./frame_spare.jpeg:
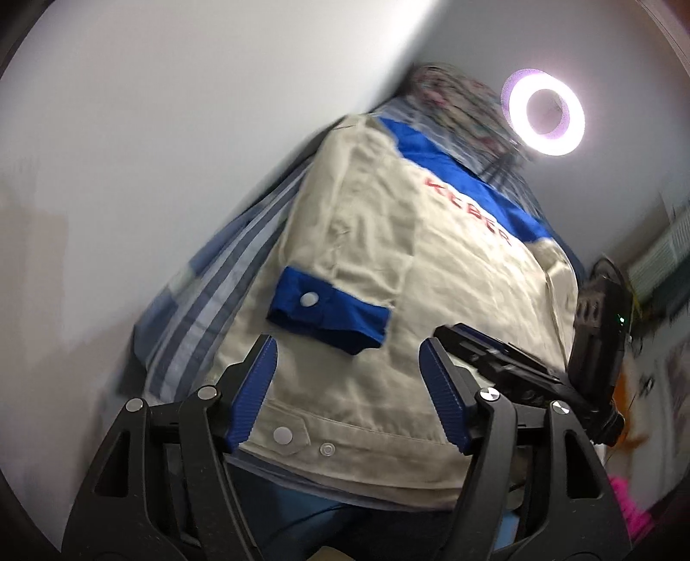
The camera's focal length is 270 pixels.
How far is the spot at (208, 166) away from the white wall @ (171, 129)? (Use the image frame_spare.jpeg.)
About 6.8 centimeters.
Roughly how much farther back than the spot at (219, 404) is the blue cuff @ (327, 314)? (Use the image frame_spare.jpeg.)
About 14.0 centimeters.
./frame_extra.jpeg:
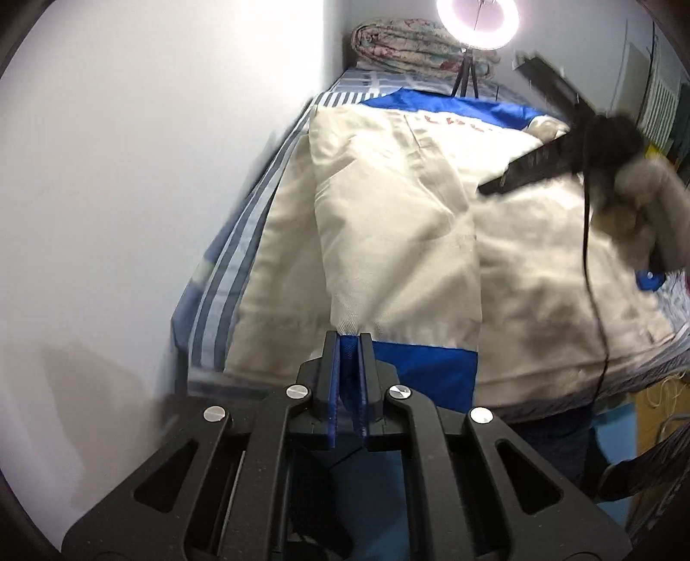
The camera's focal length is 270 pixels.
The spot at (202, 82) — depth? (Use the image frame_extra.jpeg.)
About 19.3 centimeters.
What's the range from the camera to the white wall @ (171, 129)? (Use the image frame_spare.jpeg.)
About 11.6 centimeters.
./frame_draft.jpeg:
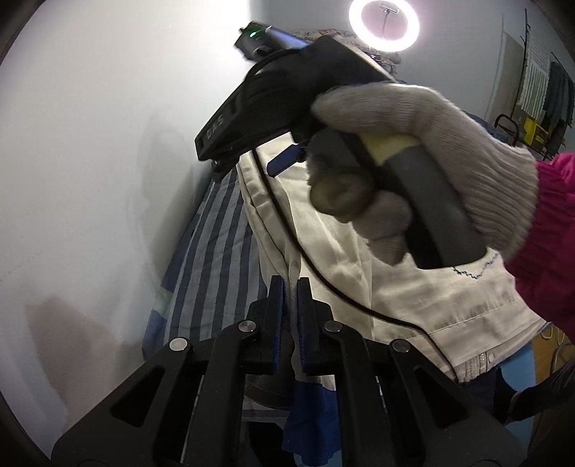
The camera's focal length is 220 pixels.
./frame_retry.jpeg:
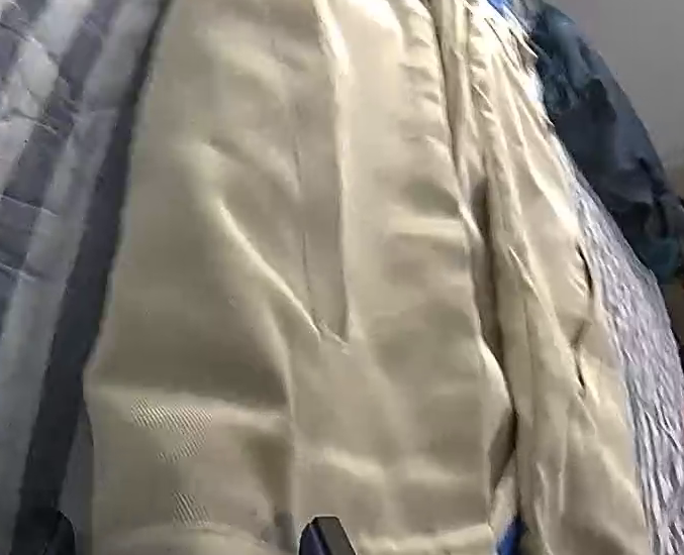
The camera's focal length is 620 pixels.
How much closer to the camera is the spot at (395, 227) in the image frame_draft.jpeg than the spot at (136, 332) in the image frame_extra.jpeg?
7.4 centimeters.
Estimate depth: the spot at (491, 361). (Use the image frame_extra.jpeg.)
About 17.4 centimeters.
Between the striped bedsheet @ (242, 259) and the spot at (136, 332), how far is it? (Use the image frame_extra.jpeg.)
About 12.4 centimeters.
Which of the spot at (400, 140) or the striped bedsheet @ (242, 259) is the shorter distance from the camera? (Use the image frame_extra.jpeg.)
The striped bedsheet @ (242, 259).
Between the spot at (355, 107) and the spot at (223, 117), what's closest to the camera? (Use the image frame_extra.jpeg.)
The spot at (223, 117).
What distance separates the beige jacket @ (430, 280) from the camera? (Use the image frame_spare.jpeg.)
About 32.4 centimeters.
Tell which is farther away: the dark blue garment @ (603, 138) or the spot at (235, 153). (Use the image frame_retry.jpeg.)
The dark blue garment @ (603, 138).
